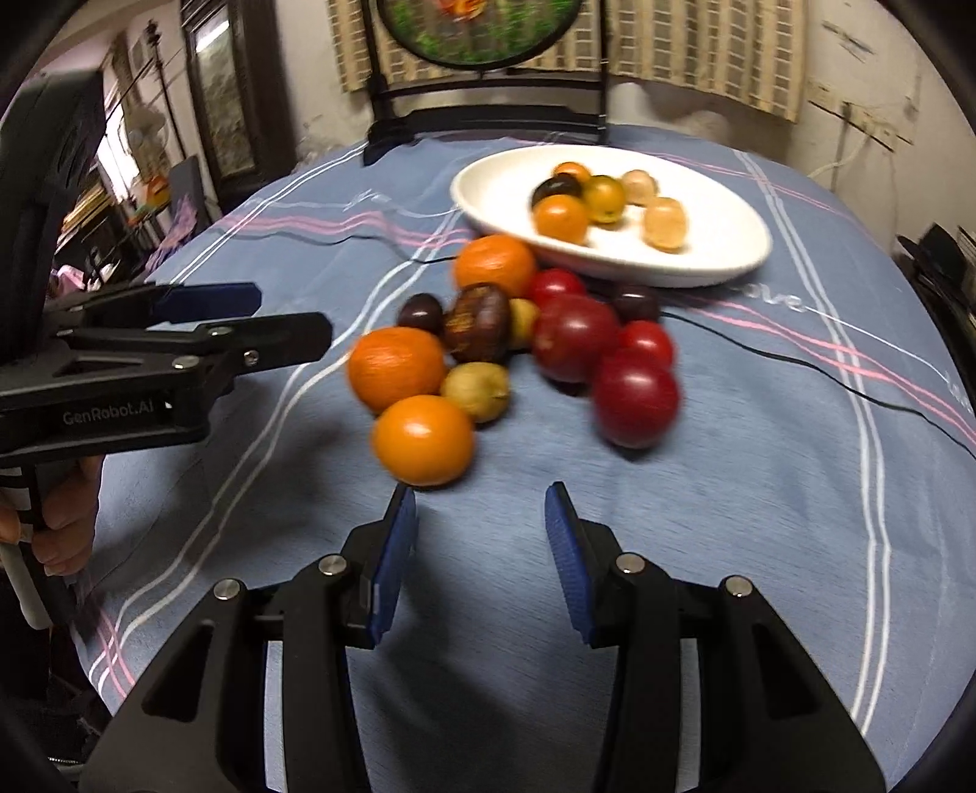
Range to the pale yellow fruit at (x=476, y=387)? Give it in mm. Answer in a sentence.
Relative to the camera, the pale yellow fruit at (x=476, y=387) sits at a depth of 148 millimetres.
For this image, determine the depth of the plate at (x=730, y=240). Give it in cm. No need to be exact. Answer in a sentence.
The range from the camera to the plate at (x=730, y=240) is 23 centimetres.
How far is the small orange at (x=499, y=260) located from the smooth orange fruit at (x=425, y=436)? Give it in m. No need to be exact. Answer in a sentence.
distance from the small orange at (x=499, y=260) to the smooth orange fruit at (x=425, y=436) is roughly 0.11 metres
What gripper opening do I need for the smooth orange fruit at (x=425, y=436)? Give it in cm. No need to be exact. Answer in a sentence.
The estimated width of the smooth orange fruit at (x=425, y=436) is 4 centimetres.
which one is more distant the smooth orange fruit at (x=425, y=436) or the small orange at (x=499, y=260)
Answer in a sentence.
Of the two, the smooth orange fruit at (x=425, y=436) and the small orange at (x=499, y=260), the farther is the small orange.
